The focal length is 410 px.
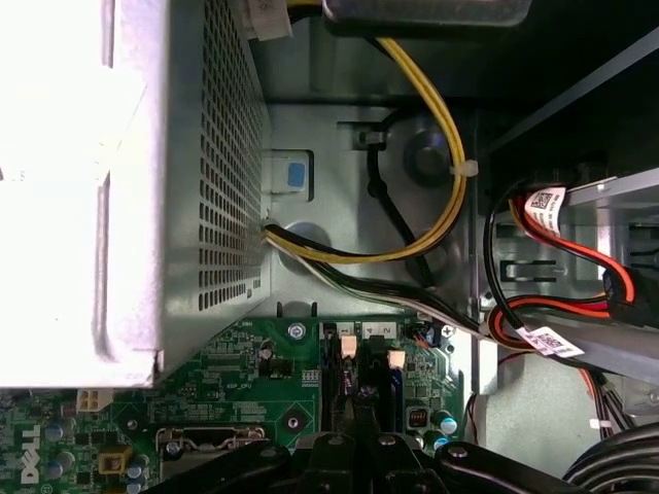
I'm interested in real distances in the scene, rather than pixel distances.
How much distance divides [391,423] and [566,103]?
147mm

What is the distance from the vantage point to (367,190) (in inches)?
8.24

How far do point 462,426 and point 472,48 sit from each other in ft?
0.563

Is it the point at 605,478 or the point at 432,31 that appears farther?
the point at 605,478

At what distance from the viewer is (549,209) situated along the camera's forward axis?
0.142 m

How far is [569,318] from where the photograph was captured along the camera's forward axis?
0.469ft

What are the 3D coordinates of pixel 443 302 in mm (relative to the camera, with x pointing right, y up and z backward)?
(54, -23, -191)

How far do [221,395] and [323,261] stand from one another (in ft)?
0.270

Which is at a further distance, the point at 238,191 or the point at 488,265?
the point at 488,265

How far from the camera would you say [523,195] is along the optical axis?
157 millimetres

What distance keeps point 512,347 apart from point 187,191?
162 mm

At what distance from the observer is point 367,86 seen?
18.8 cm

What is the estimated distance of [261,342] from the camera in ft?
0.636

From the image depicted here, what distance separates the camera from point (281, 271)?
0.205m

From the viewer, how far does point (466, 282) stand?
0.209 meters

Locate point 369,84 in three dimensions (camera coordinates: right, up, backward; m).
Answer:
(0.019, 0.077, -0.186)

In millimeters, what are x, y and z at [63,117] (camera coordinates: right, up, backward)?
(-35, 18, -54)

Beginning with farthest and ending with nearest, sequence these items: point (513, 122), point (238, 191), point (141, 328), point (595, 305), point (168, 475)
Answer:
point (513, 122), point (168, 475), point (595, 305), point (238, 191), point (141, 328)

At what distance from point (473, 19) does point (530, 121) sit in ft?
0.412

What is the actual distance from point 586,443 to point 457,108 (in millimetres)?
190

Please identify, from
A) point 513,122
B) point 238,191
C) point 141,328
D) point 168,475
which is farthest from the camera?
point 513,122

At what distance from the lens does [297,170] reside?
0.207 metres

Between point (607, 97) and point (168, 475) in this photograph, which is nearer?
point (607, 97)
